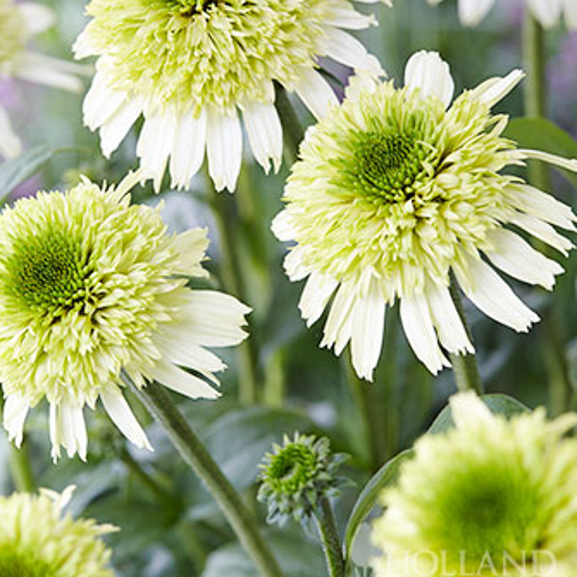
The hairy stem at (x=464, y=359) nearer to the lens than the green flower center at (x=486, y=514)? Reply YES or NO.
NO
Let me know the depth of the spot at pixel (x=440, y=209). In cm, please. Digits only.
38
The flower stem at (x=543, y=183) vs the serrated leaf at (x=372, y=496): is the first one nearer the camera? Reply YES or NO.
NO
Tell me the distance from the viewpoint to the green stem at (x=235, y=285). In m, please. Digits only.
0.55
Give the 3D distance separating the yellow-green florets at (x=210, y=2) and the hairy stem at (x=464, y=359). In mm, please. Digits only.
114
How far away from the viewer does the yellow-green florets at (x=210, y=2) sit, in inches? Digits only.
17
